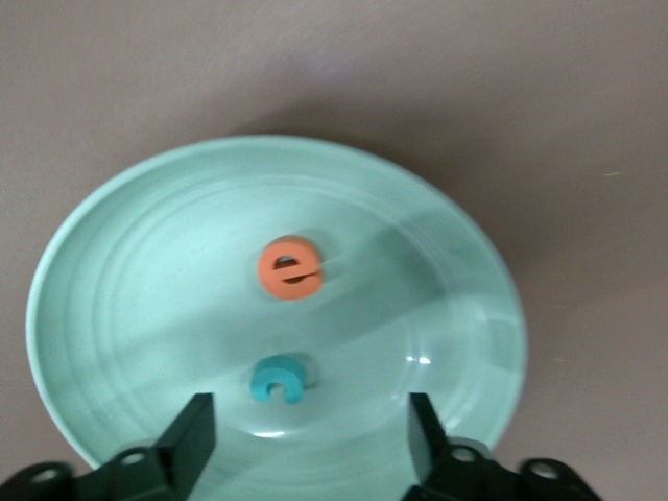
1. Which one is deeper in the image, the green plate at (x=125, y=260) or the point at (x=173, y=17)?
The green plate at (x=125, y=260).
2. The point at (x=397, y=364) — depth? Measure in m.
About 0.185 m.
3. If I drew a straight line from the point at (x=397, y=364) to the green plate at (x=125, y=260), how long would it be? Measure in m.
About 0.124 m.
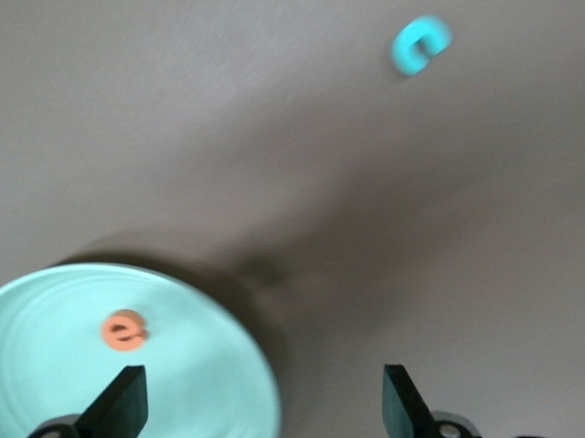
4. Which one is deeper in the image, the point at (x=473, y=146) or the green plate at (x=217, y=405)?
The green plate at (x=217, y=405).
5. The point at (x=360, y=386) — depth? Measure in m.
About 0.271 m.
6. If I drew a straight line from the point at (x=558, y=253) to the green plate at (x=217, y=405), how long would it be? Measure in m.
About 0.237 m.
